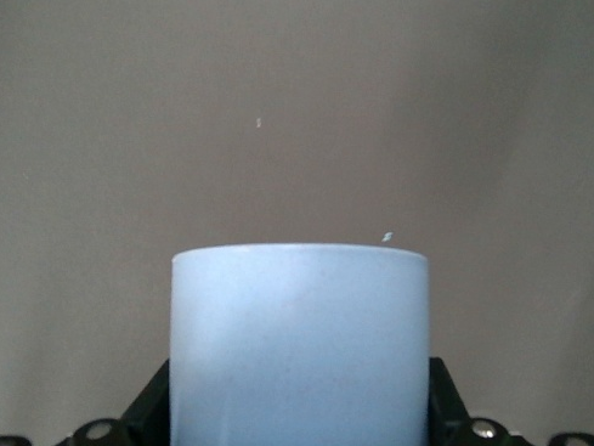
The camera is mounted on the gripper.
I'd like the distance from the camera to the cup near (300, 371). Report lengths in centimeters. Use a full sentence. The camera sees the cup near (300, 371) at a depth of 10 centimeters.
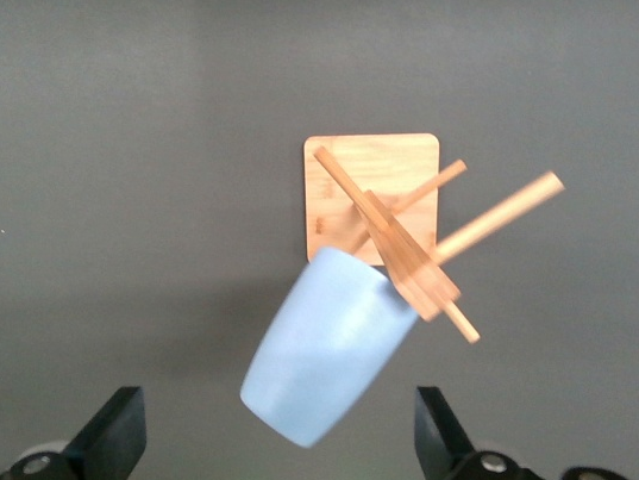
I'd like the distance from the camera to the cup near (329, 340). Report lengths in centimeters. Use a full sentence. The camera sees the cup near (329, 340) at a depth of 26 centimeters.
